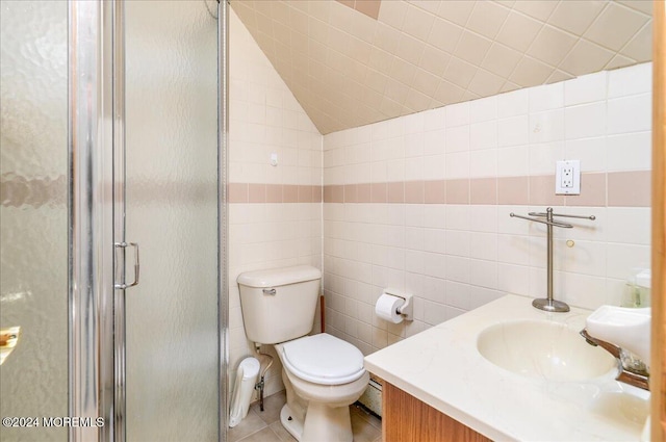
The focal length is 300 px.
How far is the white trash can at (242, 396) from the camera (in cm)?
164.6
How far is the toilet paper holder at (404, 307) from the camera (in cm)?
158.1
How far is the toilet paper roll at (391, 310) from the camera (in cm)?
156.4
